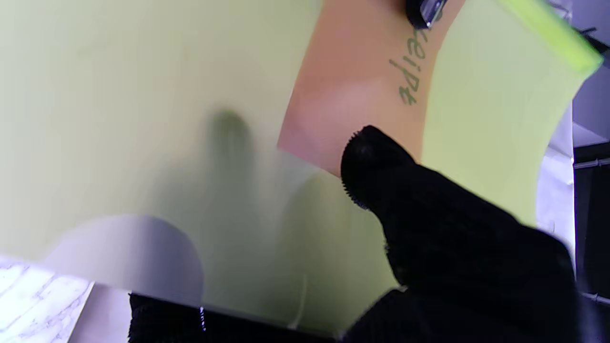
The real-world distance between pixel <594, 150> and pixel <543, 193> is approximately 165 centimeters.
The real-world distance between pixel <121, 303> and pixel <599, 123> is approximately 252 centimeters.
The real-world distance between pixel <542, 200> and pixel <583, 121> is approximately 141 centimeters.
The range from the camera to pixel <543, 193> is 72 centimeters.
